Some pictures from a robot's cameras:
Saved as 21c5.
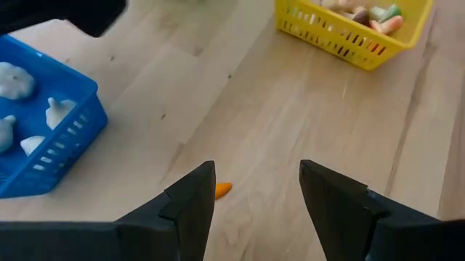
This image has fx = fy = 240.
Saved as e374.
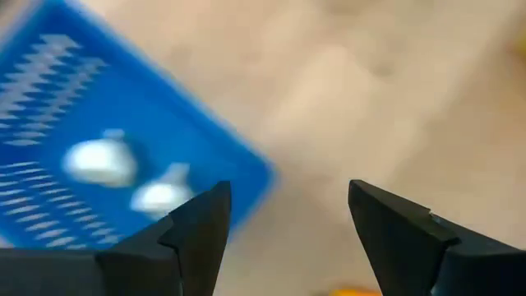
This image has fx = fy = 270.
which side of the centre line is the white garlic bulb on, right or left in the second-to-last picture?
Left.

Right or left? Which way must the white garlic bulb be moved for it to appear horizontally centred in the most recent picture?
Right.

